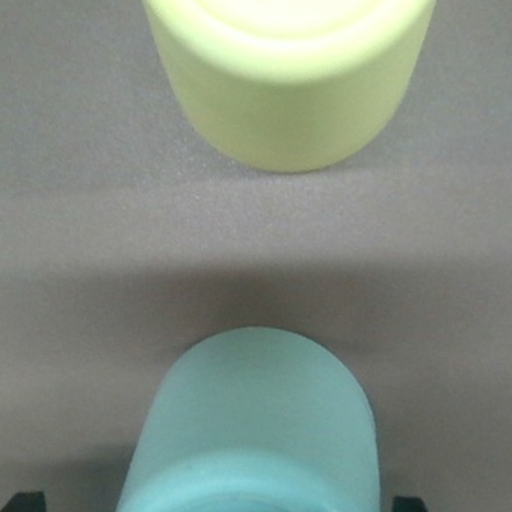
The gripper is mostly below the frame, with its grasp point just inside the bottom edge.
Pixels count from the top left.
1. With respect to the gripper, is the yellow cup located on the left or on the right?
Right, as far as I can tell.
